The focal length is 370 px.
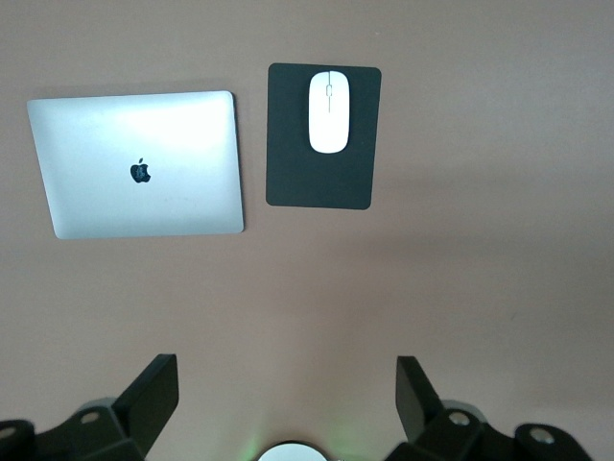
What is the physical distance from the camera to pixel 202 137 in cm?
55.5

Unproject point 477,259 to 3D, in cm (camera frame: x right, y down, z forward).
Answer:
(27.6, 4.1, 61.1)

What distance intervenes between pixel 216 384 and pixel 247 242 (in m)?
0.278

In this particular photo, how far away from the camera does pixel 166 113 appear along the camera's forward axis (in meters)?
0.548

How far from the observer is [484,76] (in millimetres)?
538

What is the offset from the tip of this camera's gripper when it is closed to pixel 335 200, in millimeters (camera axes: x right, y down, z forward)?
(50, -116, 422)

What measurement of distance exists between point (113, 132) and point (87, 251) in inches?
7.94

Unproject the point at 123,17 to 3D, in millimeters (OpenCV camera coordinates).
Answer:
(-263, -306, 520)

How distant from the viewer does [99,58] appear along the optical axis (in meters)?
0.533

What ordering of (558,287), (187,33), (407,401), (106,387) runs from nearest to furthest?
(407,401)
(187,33)
(558,287)
(106,387)

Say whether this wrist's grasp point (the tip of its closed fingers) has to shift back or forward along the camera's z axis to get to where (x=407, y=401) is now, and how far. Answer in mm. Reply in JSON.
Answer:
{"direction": "back", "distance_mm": 28}

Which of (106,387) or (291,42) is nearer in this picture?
(291,42)

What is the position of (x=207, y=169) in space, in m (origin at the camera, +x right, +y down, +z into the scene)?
(-0.156, -0.099, 0.567)

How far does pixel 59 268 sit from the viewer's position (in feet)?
2.022

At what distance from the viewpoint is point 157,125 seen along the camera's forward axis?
0.552 meters

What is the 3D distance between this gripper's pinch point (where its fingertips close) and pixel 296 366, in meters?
0.528

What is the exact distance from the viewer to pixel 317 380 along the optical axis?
0.671m

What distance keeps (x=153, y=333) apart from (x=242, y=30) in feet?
1.677

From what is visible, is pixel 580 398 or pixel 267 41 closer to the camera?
pixel 267 41

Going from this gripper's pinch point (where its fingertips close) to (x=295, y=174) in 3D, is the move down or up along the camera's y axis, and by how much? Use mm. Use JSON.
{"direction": "up", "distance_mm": 155}

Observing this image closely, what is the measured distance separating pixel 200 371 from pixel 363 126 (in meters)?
0.504

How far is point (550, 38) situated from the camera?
0.525m

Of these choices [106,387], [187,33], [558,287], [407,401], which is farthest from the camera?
[106,387]

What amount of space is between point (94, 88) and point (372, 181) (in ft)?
1.436

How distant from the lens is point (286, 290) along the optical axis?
2.051 ft

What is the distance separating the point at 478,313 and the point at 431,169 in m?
0.265

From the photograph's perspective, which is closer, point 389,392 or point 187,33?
point 187,33
